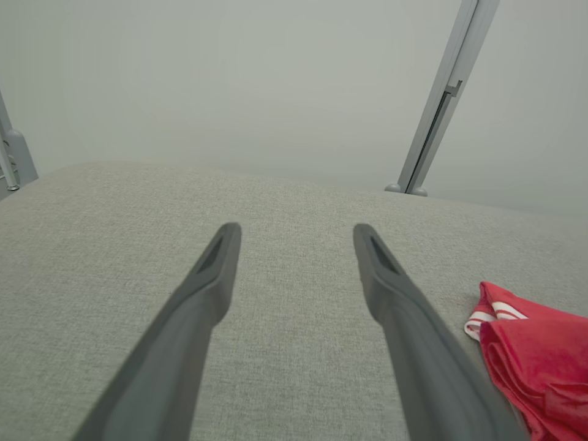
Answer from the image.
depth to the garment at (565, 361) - 19 centimeters.
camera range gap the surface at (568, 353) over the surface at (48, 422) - 3 centimeters.
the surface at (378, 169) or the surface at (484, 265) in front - The surface at (484, 265).
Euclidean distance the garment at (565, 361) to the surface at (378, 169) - 59 centimeters.
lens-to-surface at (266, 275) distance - 27 centimeters.
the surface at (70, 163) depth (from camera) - 80 centimeters.
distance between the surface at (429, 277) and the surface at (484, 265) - 8 centimeters.
